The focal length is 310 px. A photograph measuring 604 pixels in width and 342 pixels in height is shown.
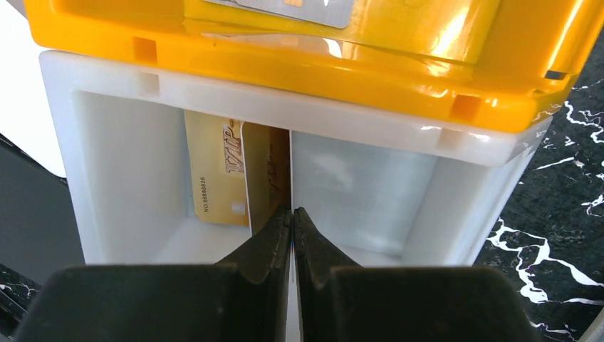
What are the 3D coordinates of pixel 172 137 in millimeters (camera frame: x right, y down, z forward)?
(-66, -19, 165)

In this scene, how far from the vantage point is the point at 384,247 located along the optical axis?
0.199 metres

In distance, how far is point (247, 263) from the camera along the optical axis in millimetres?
77

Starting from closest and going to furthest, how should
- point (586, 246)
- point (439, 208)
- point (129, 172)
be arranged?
point (129, 172) < point (439, 208) < point (586, 246)

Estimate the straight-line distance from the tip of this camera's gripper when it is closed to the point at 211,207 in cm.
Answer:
6.9

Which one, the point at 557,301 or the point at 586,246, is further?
the point at 557,301

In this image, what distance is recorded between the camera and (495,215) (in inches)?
5.64

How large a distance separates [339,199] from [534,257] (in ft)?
0.423

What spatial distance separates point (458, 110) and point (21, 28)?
193 mm

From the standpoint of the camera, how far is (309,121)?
0.090 m

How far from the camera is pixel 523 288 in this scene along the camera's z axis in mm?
202

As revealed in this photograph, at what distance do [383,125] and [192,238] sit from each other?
0.148 m

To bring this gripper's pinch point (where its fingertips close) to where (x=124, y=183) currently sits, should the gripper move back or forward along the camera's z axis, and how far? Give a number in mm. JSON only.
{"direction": "back", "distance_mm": 21}

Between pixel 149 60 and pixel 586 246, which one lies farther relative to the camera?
pixel 586 246

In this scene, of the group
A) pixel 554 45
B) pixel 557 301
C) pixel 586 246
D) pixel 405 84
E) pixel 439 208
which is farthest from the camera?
pixel 557 301

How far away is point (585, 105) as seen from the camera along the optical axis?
0.149 m

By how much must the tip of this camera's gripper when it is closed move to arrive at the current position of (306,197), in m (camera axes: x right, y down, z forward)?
(0.009, -0.003, 0.039)

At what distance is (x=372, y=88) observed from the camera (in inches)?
3.26

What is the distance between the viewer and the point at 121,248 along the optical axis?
13.5 centimetres

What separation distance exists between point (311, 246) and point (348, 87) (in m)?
0.046

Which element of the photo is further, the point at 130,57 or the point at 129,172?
the point at 129,172

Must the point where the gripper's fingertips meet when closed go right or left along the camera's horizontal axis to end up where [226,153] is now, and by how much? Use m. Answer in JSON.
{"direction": "left", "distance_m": 0.038}

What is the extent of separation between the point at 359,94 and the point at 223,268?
0.065 meters

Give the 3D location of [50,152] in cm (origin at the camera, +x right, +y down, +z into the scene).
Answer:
(-14.0, -1.2, 17.3)

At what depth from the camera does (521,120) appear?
82mm

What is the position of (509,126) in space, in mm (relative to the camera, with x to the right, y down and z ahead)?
(58, -13, 83)

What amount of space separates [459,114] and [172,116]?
0.134 m
